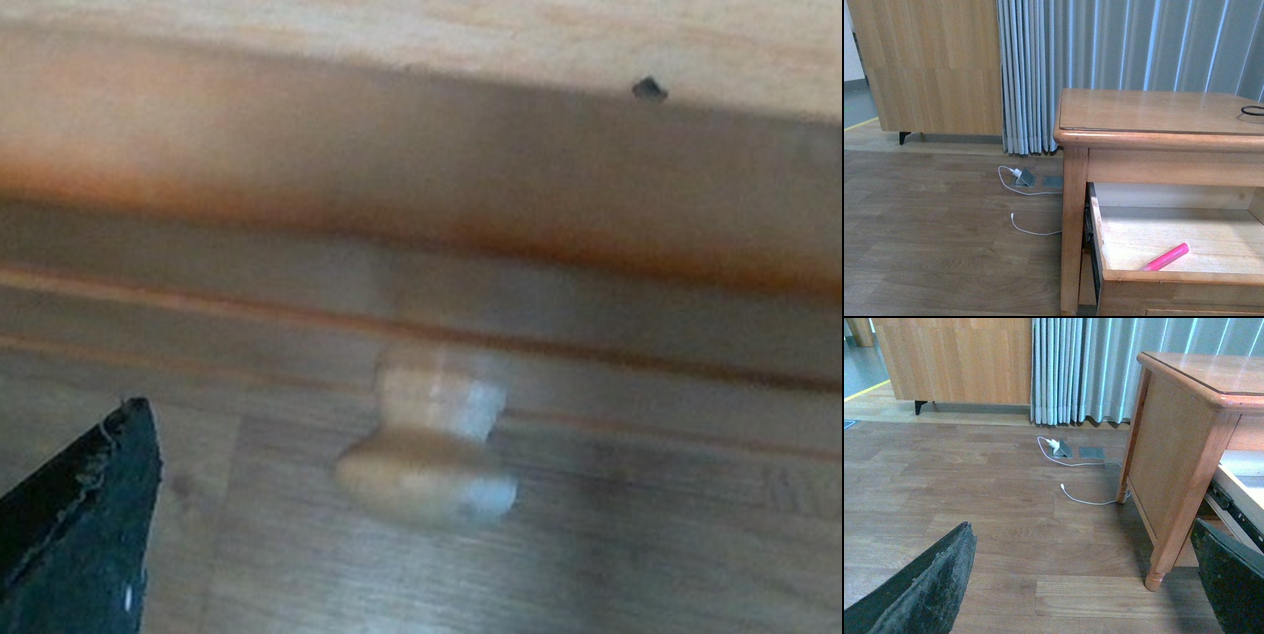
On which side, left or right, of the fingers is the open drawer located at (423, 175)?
left

